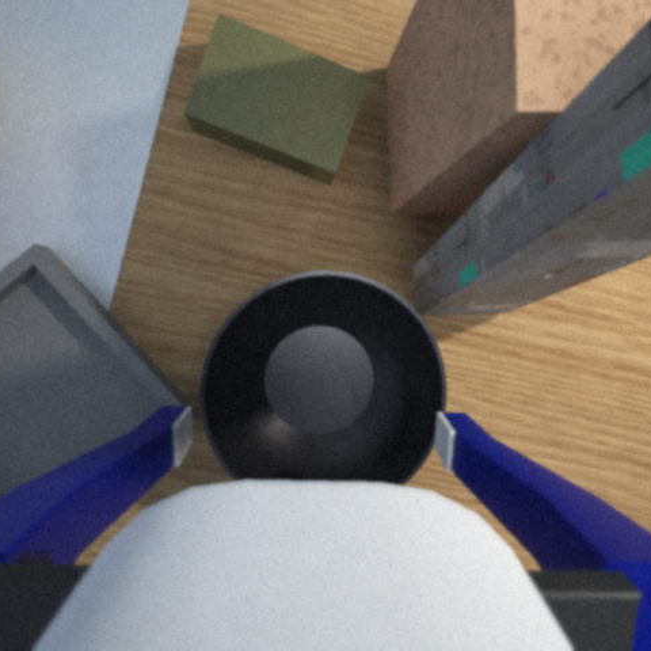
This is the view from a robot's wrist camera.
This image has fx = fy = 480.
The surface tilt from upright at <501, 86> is 0°.
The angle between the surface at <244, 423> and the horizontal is 48°.
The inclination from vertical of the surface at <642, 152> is 0°.
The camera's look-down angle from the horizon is 84°.
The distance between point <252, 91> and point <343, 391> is 13.3 cm.
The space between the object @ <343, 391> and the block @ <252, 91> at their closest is 4.4 cm.
